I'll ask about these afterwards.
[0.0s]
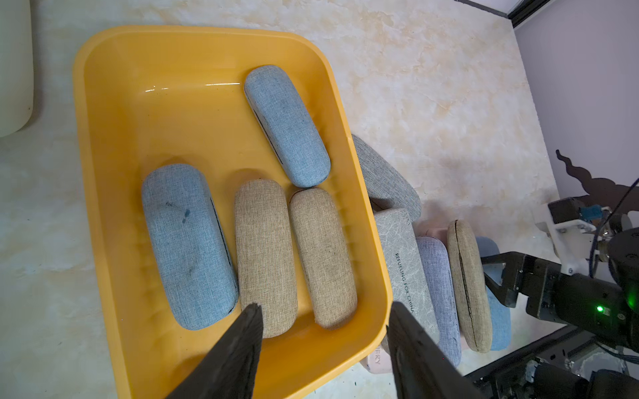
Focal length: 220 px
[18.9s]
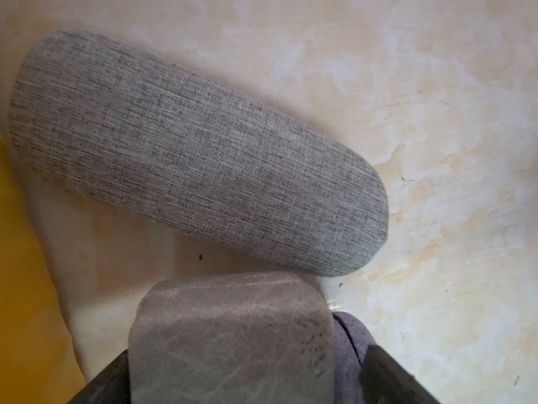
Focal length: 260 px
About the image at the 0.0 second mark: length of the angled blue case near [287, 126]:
0.156 meters
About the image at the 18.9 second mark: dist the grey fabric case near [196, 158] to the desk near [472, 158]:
0.163 meters
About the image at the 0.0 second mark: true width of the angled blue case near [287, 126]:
0.060 meters
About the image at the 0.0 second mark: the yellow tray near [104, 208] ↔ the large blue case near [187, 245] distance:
0.070 meters
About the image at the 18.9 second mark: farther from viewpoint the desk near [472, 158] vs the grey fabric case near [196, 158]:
the desk
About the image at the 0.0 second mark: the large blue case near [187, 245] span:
0.156 meters
